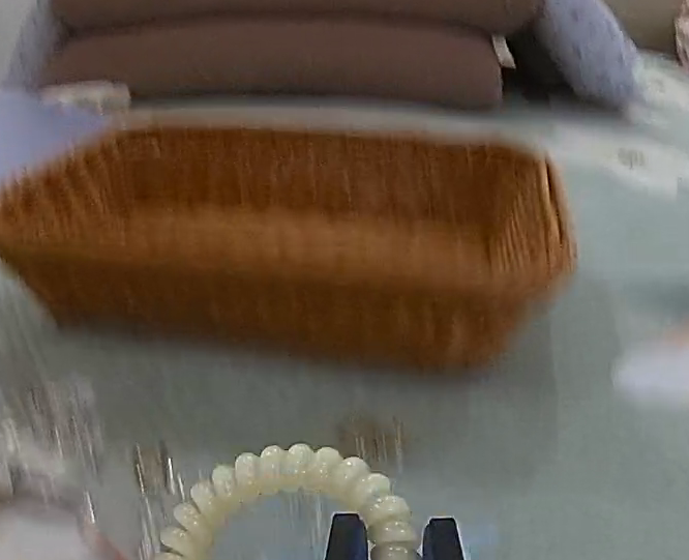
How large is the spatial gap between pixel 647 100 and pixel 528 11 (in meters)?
0.327

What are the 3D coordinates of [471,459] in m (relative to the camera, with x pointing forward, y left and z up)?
(0.225, -0.047, -0.066)

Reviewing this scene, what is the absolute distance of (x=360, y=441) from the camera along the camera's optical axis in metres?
0.234

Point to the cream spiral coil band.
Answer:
(283,512)

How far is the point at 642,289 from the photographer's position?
0.343 m

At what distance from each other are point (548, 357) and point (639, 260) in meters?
0.142

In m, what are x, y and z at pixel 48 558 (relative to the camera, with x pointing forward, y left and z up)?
(0.184, 0.103, -0.090)

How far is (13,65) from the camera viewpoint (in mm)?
825

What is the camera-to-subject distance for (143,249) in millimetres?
246

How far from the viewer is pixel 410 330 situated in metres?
0.254

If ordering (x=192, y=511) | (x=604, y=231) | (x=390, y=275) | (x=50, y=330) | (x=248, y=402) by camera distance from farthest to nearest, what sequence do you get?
(x=604, y=231) > (x=50, y=330) > (x=248, y=402) > (x=390, y=275) > (x=192, y=511)

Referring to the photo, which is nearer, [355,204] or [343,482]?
[343,482]

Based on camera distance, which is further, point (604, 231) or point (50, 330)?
point (604, 231)

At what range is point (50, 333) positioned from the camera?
1.003ft

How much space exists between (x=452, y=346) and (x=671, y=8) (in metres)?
1.711

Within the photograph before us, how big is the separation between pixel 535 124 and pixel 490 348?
1.633 ft

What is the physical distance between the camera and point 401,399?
0.843 ft

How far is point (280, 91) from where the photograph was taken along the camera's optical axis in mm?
767
